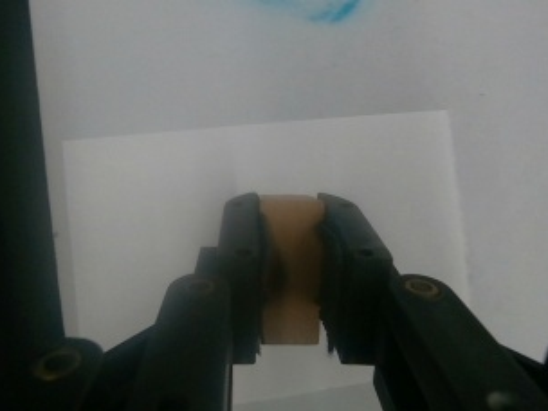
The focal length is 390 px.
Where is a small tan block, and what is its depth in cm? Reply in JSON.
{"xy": [291, 271], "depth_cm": 10.1}
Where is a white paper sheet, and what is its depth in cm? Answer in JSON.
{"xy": [145, 224], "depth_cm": 14.5}
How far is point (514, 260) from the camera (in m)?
0.157
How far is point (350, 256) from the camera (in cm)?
7.9
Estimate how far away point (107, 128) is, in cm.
14.5
